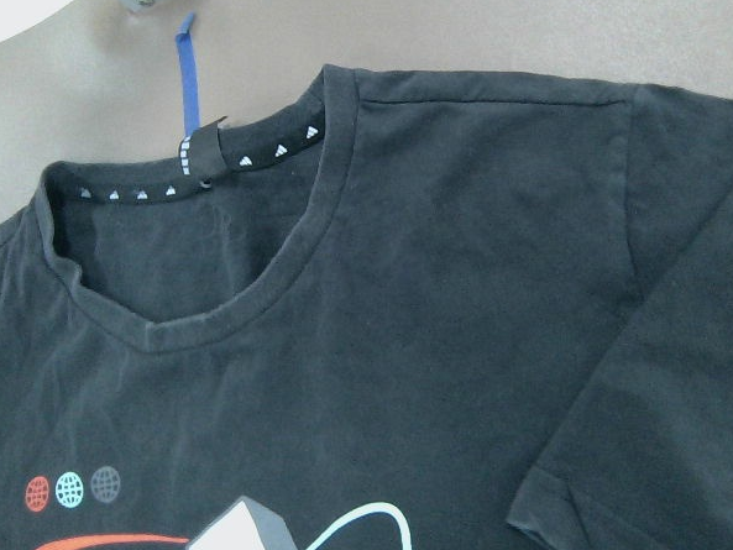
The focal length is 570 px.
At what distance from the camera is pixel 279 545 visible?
0.256 meters

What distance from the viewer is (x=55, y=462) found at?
0.305 metres

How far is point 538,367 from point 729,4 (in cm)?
17.6

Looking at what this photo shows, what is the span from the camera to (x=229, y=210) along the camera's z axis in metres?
0.287

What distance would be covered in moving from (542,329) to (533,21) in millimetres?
147

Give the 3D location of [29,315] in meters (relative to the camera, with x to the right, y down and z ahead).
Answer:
(-0.191, 0.023, 0.326)

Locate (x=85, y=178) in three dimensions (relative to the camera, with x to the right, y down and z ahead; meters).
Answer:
(-0.161, -0.055, 0.329)

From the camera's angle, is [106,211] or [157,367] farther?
[106,211]

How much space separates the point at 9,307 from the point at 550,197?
301 millimetres

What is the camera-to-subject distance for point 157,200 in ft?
1.043

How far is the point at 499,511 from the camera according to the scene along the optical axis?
0.229 m

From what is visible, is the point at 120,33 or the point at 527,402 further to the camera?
the point at 120,33

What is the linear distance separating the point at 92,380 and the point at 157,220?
92mm

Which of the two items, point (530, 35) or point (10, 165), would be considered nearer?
point (530, 35)

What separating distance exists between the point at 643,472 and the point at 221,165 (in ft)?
0.740

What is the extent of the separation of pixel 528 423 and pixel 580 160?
0.113 m

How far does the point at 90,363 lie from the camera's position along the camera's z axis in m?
0.307

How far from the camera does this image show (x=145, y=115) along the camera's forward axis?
335 millimetres

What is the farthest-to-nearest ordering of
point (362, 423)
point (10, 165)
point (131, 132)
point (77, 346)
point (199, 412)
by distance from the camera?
point (10, 165), point (131, 132), point (77, 346), point (199, 412), point (362, 423)

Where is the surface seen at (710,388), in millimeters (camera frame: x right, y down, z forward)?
(124, 41, 205)

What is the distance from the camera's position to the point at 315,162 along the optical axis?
29.0 cm

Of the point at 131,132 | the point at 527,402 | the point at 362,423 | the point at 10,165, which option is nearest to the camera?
the point at 527,402

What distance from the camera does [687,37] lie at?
24.4 centimetres
